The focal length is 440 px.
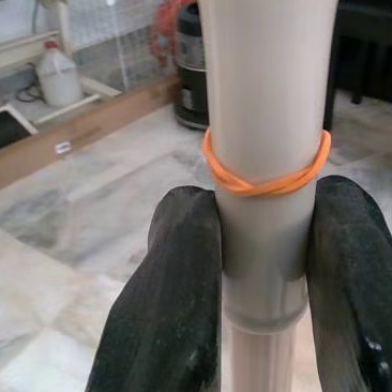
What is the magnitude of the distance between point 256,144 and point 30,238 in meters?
1.224

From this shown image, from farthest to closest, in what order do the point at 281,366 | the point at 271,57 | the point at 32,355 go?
the point at 32,355 > the point at 281,366 > the point at 271,57

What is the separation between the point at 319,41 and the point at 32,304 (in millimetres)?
1087

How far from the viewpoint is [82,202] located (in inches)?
50.96

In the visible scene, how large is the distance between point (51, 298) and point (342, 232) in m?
1.062

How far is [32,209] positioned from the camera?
50.86 inches

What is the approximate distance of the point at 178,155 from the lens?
4.678 feet

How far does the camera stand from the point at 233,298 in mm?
98

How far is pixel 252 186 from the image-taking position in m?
0.075

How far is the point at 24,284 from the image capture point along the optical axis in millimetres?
1090

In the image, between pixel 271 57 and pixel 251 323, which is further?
pixel 251 323

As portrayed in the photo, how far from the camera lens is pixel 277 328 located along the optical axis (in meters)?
0.105

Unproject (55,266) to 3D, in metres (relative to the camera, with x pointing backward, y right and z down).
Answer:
(-1.120, -0.346, 0.175)

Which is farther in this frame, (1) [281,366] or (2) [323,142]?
(1) [281,366]

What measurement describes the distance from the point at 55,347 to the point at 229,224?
976mm

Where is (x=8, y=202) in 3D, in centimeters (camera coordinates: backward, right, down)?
(-132.8, -54.7, 1.6)

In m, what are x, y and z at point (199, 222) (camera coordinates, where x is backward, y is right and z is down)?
(-0.077, 0.001, 0.005)

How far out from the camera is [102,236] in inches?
46.60

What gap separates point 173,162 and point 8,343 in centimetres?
68.0

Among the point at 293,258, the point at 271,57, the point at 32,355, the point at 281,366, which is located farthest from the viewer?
the point at 32,355

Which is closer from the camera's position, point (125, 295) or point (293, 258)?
point (125, 295)

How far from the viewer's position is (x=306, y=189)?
0.259 feet

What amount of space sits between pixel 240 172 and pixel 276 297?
3.5cm
